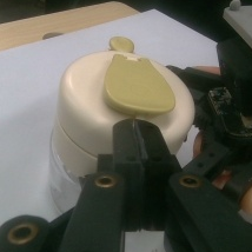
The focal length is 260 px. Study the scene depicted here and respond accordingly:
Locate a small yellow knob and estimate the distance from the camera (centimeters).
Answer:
(121, 44), 17.5 centimeters

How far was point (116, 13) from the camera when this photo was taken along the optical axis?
53.5 cm

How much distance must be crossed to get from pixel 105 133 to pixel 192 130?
0.225 metres

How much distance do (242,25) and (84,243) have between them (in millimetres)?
122

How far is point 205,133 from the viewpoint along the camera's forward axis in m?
0.162

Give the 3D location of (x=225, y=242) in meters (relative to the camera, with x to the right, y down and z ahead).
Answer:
(0.020, 0.023, 0.052)

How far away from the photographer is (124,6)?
1.877ft

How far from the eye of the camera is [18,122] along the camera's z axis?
0.817 feet

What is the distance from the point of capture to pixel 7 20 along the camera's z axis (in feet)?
5.136

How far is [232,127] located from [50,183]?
14.3cm

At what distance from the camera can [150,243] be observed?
20.3 cm

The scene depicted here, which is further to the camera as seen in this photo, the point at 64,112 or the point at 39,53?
the point at 39,53

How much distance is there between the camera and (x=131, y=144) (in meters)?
0.088

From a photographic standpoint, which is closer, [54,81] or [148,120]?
[148,120]

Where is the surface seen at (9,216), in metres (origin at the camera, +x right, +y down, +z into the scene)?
(-0.088, 0.068, 0.187)

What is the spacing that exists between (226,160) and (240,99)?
0.112 ft

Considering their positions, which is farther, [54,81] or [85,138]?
[54,81]

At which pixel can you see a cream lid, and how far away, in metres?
[94, 101], 0.108 metres

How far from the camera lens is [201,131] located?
0.561ft
